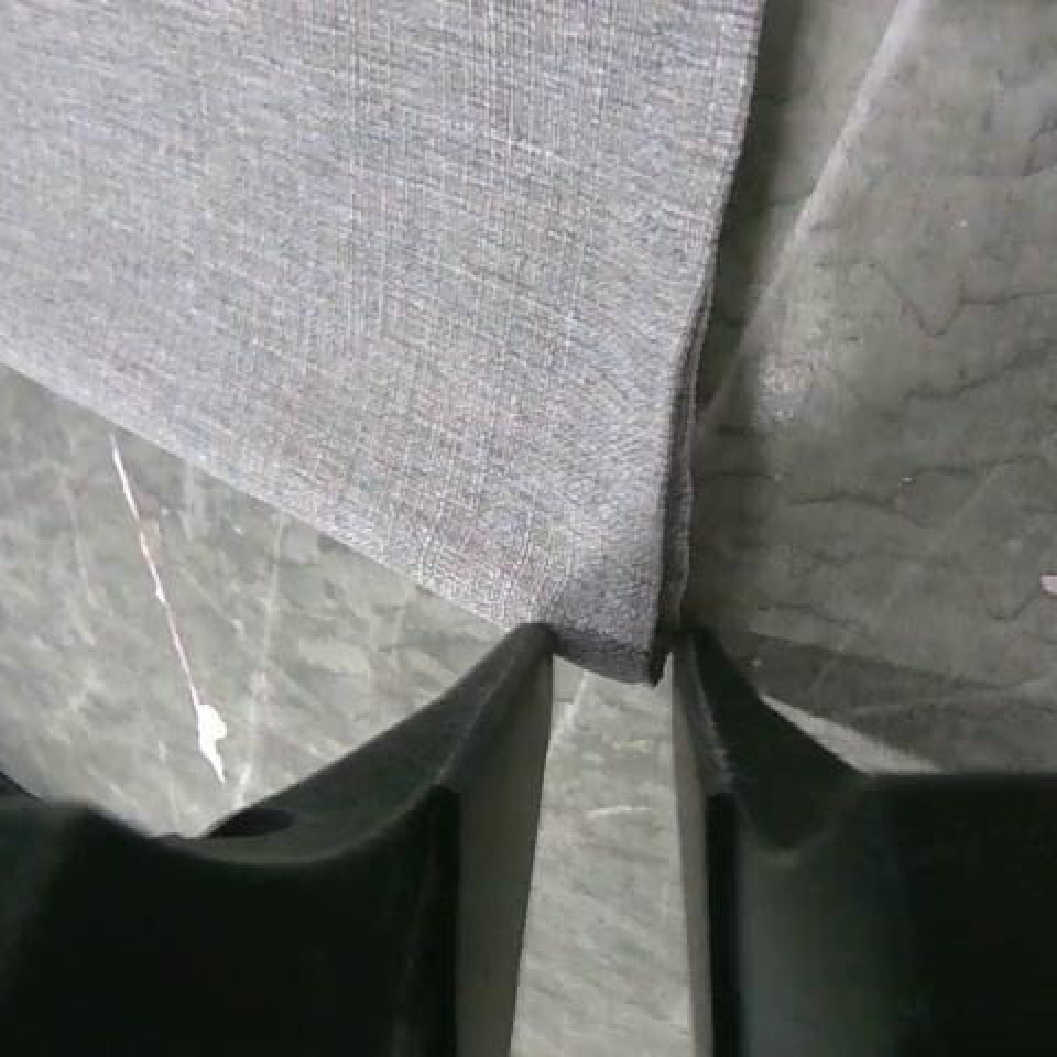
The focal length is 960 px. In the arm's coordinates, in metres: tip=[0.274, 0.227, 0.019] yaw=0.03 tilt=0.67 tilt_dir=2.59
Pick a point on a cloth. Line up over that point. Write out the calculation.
Cloth: at (320, 225)
Spot straight below the gripper: (614, 643)
Offset right in the picture ≈ -0.057 m
Offset up in the picture ≈ 0.057 m
Picture right, in the arm's axes = (cos(yaw), sin(yaw)) = (cos(0.03), sin(0.03)) = (1.000, 0.030)
Picture up, in the arm's axes = (-sin(yaw), cos(yaw)) = (-0.030, 1.000)
Move = offset right × picture right + offset up × picture up = -0.057 × (1.000, 0.030) + 0.057 × (-0.030, 1.000) = (-0.059, 0.055) m
Goal = tip + move = (0.274, 0.227) + (-0.059, 0.055) = (0.215, 0.282) m
Length of the move = √((-0.059)² + 0.055²) = 0.081 m
Lined up before the move (within 0.02 m)? 0.081 ≥ 0.02, so no
